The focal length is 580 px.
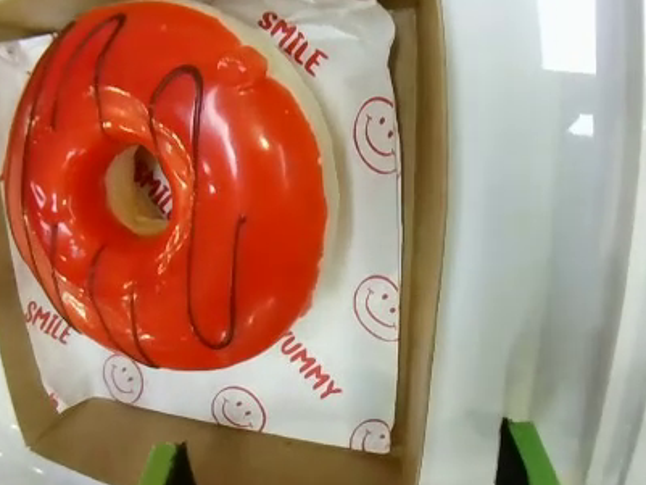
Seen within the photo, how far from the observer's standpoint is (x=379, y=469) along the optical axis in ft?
0.513

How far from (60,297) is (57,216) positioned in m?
0.022

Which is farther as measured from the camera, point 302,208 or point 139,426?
point 139,426

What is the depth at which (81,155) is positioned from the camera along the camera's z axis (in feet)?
0.418

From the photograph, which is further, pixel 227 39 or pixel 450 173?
pixel 450 173

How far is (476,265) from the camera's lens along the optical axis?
0.140 m

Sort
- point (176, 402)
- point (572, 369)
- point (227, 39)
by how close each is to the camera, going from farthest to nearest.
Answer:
1. point (176, 402)
2. point (572, 369)
3. point (227, 39)

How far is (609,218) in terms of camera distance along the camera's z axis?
0.402ft

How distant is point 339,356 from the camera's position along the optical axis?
0.158 meters

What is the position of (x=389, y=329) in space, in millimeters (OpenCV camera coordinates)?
(17, 22, 150)

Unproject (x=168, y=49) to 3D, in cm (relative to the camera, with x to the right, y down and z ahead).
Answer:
(-3.2, -4.0, 11.4)

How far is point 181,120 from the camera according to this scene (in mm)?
114

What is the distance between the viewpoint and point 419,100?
128 mm

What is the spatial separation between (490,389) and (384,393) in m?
0.029

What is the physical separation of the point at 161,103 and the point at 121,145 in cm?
2.3

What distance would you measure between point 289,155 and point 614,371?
0.086 metres

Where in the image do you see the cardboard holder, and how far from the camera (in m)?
(216, 471), 0.163 m

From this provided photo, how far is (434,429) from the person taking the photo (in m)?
0.155
